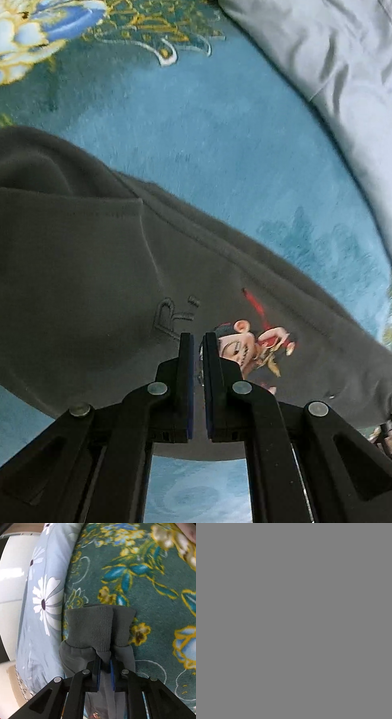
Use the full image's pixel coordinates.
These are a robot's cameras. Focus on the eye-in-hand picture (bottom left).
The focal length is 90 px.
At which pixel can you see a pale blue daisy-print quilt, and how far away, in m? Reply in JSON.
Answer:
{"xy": [44, 601], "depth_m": 0.255}

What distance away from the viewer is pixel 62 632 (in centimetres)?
29.0

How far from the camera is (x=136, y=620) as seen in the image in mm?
129

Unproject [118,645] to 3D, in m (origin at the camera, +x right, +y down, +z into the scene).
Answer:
(0.027, 0.032, 0.115)

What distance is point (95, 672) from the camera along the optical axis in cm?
7.5

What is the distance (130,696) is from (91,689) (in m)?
0.033

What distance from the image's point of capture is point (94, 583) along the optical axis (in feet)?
0.562

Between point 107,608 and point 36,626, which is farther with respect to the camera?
point 36,626

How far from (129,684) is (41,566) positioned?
1.313 ft

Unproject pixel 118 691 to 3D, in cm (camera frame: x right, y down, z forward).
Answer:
(1.6, 5.7, 5.8)

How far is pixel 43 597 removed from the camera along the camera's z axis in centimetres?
25.7

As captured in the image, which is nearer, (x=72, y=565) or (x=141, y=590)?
(x=141, y=590)

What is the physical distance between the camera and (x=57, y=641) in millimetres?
285

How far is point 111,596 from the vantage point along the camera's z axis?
0.497 feet

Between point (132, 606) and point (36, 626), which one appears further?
point (36, 626)

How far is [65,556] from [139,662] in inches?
11.55

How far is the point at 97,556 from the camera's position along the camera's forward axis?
15.7cm

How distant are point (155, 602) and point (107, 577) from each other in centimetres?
9.0
